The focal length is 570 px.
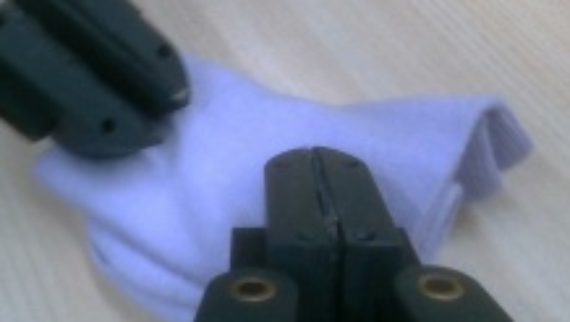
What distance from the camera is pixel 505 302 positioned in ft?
0.42

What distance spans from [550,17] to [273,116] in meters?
0.10

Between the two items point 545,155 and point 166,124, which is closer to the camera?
point 166,124

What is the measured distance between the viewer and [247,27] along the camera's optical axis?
0.16 m

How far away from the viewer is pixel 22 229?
140mm

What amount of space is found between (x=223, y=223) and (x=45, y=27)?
0.182 feet

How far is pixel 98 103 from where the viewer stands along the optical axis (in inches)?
4.36

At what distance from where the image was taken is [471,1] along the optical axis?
0.16m

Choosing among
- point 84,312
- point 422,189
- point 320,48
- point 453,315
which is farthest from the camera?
point 320,48

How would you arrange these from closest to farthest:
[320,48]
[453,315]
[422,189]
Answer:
[453,315]
[422,189]
[320,48]

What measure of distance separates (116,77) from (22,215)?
5.0cm

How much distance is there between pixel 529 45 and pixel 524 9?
0.040ft

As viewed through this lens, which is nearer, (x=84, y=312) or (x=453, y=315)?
(x=453, y=315)

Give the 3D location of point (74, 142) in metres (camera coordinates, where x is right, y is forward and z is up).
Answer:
(-0.041, 0.109, 0.004)

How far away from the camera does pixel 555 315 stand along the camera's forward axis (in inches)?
5.00

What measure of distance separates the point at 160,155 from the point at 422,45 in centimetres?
8.6

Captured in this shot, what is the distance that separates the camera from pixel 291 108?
104 millimetres

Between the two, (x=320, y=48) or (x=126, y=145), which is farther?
(x=320, y=48)

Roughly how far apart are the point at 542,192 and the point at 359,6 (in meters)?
0.07

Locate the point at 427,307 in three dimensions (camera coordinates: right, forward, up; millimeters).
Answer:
(16, 64, -16)

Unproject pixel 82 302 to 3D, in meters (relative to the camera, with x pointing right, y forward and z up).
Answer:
(-0.048, 0.132, -0.033)

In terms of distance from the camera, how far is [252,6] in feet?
0.54

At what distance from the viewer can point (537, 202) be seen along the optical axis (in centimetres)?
13.7
